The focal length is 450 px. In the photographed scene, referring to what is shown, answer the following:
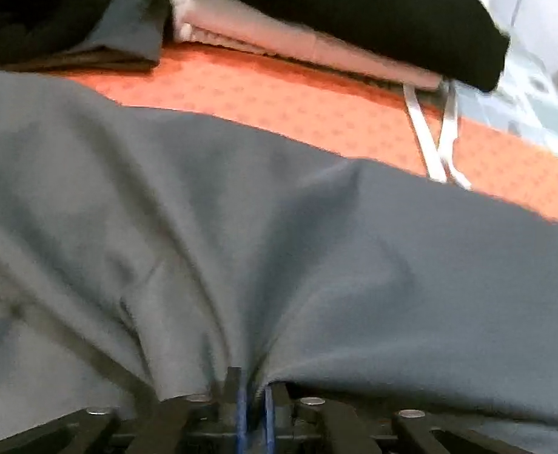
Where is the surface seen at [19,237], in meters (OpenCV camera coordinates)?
(-0.117, 0.002, 0.184)

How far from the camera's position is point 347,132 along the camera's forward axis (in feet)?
1.253

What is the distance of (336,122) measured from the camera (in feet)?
1.272

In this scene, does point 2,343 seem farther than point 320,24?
No

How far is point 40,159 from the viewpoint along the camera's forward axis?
0.203m

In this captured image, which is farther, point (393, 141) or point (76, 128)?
point (393, 141)

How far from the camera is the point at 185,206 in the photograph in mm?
192

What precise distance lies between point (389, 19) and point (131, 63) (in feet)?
0.746

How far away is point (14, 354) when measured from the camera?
0.597 feet

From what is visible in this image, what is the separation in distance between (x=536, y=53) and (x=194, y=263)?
52.08 inches

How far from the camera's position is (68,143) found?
208mm

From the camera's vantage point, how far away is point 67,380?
0.179 meters

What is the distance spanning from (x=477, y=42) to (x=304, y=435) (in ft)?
1.320

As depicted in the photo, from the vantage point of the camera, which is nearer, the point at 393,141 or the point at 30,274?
the point at 30,274

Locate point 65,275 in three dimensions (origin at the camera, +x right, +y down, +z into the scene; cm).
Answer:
(-9.4, 2.0, 18.6)

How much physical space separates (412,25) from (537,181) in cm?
20.1

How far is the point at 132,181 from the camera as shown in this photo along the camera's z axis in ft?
0.657

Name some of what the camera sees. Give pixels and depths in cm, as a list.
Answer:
- orange-covered table (322, 102): 40.5 cm
- grey garment (201, 242): 18.3 cm
